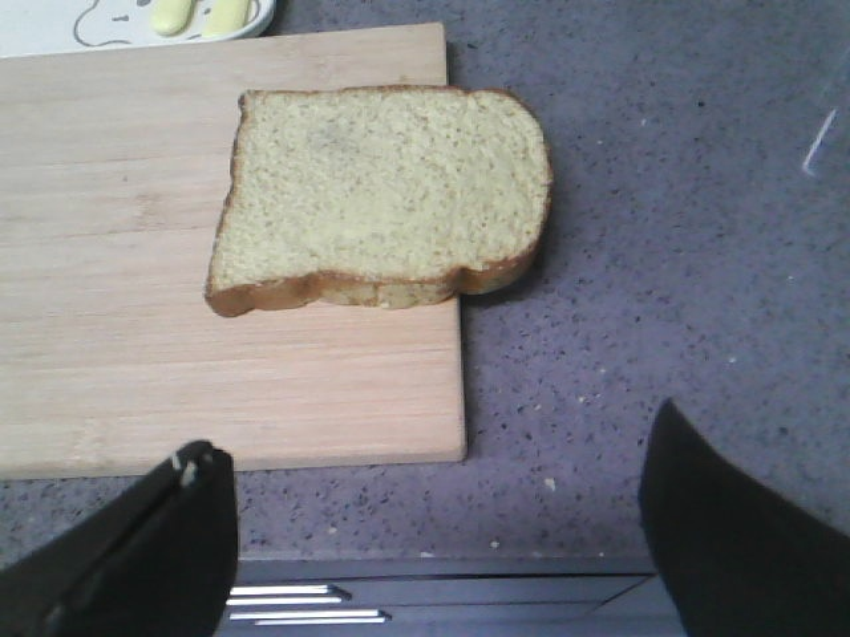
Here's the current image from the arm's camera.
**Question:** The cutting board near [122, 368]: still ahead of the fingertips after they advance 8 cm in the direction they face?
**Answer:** yes

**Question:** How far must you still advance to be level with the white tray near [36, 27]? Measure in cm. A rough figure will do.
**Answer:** roughly 34 cm

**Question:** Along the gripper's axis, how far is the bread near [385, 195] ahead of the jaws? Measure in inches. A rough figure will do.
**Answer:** roughly 7 in

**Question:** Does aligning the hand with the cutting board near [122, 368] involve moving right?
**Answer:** no

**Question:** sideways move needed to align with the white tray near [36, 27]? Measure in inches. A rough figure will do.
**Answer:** left: 10 in

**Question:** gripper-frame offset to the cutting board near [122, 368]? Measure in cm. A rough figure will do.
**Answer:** left: 13 cm, down: 5 cm, forward: 14 cm

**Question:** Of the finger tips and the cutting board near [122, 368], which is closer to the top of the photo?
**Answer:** the cutting board near [122, 368]

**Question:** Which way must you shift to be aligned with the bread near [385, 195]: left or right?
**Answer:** left

